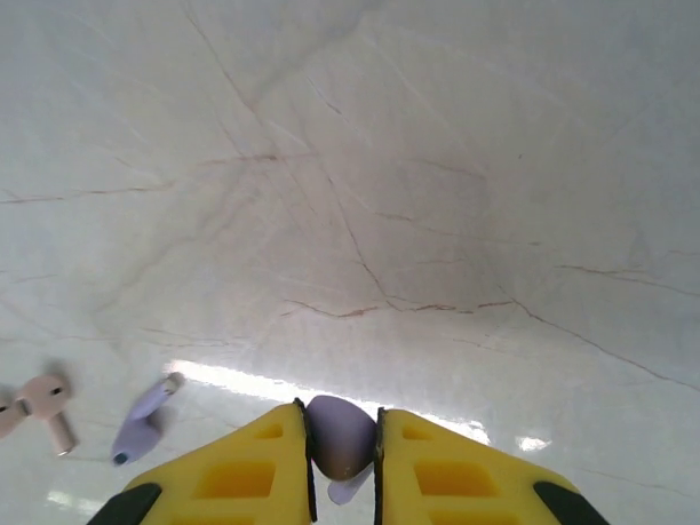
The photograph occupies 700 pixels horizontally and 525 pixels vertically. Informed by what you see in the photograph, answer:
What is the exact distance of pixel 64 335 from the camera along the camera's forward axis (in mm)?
161

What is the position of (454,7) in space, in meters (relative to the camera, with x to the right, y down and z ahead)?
(0.028, -0.068, 0.121)

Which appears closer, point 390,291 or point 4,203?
point 390,291

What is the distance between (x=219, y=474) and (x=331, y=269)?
0.08 metres

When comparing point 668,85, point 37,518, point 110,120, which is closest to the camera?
point 668,85

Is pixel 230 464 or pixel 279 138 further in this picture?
pixel 279 138

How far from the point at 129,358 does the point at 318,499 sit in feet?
0.27

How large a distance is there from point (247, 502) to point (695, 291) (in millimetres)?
126

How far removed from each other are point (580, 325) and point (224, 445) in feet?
0.34

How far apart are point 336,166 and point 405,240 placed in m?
0.03

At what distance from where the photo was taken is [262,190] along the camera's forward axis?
13.8 centimetres

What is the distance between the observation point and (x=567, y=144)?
121 mm

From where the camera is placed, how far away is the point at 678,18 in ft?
0.37

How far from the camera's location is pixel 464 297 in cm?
13.2

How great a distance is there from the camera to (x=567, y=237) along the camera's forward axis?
0.12 meters

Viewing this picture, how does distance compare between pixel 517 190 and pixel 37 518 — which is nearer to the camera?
pixel 517 190

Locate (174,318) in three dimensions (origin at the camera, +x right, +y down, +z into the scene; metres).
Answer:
(-0.060, 0.019, 0.151)

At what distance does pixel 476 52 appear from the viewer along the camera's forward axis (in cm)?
12.1

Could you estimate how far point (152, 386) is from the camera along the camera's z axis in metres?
0.16

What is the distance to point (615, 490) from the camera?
13.4 centimetres

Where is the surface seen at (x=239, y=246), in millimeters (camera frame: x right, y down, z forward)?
(-35, -5, 143)

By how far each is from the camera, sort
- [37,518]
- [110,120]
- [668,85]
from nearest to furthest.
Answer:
1. [668,85]
2. [110,120]
3. [37,518]
